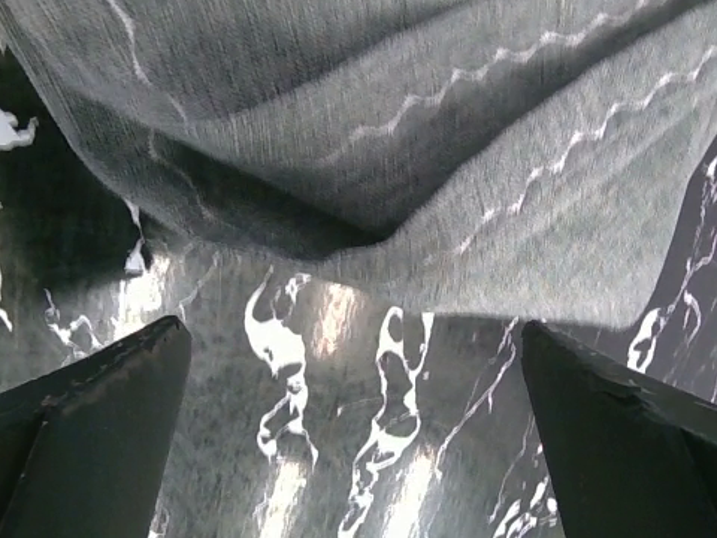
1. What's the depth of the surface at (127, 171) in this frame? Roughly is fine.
The camera is 15 centimeters from the surface at (127, 171).
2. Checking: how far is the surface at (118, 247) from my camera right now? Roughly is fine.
16 centimeters, roughly.
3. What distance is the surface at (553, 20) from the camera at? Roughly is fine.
20 centimeters from the camera.
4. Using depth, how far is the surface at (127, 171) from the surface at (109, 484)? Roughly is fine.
~8 centimeters
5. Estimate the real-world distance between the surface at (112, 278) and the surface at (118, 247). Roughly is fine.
About 1 centimeter apart.
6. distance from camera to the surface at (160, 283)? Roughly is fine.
17 centimeters.
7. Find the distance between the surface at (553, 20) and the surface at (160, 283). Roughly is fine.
About 16 centimeters apart.
